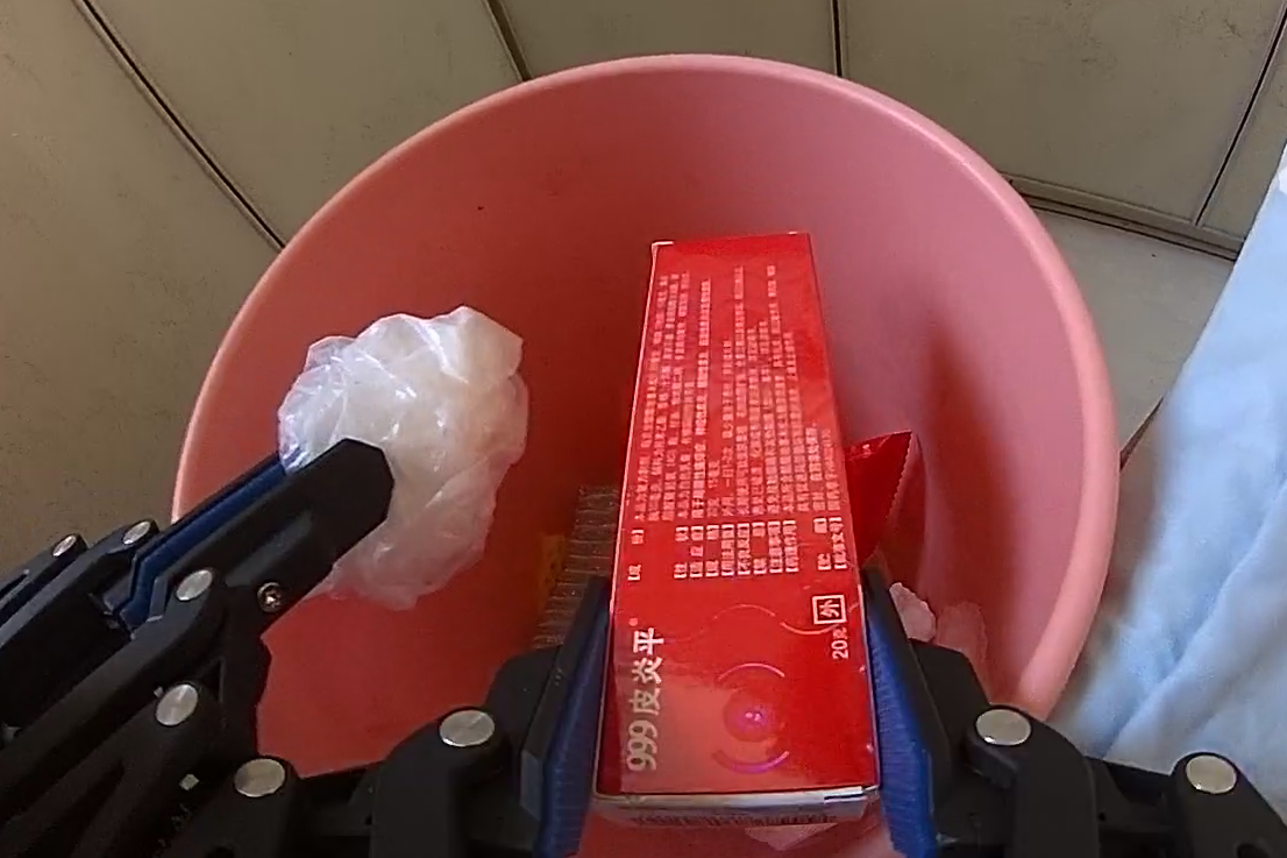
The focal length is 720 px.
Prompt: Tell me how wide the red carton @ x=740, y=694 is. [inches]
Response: 1.5

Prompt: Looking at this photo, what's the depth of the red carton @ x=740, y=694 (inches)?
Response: 3.9

